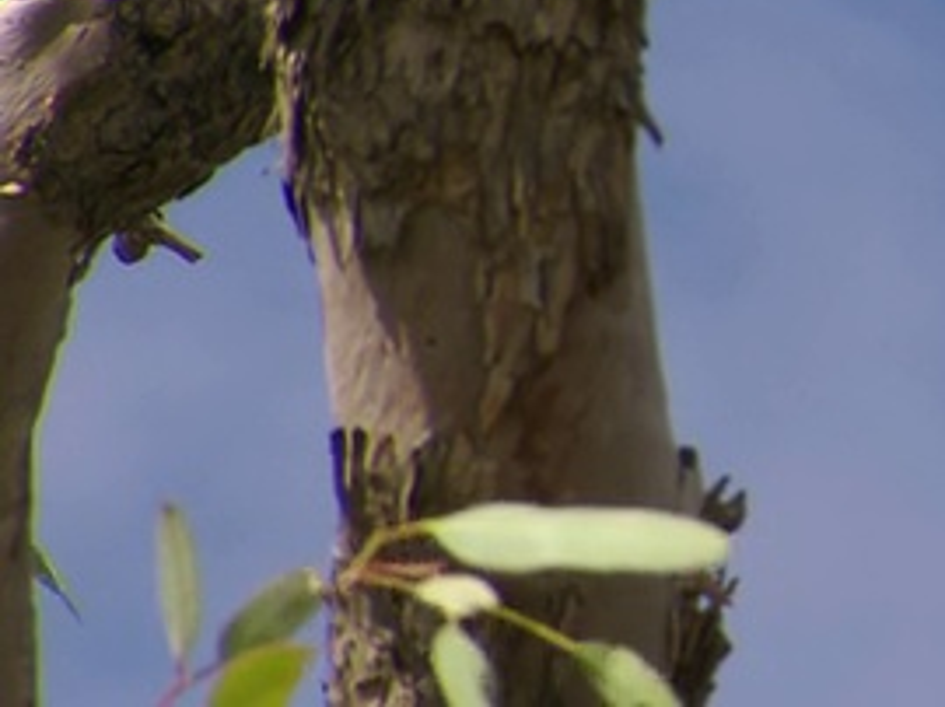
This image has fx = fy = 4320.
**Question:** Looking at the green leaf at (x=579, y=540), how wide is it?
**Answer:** The width of the green leaf at (x=579, y=540) is 0.017 m.

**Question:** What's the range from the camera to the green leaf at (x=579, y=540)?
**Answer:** The camera sees the green leaf at (x=579, y=540) at a depth of 1.247 m.

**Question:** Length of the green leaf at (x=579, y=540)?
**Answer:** At its longest, the green leaf at (x=579, y=540) measures roughly 0.089 m.

